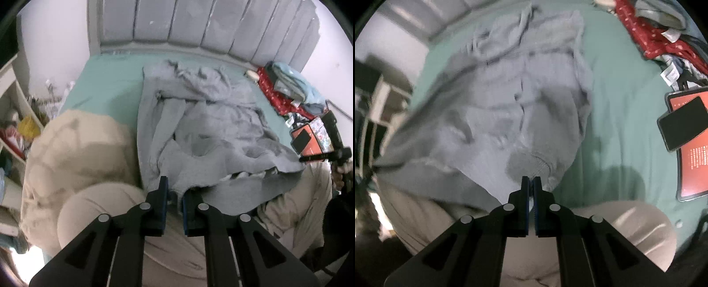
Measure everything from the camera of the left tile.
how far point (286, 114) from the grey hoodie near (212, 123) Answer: About 50.3cm.
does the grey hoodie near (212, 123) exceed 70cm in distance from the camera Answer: Nope.
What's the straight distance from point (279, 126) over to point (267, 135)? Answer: About 16.3cm.
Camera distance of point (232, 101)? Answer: About 49.4cm.
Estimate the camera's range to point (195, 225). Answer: About 6.7cm.
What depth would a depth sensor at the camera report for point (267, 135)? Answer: About 42.5cm.
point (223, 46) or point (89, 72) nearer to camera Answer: Point (89, 72).
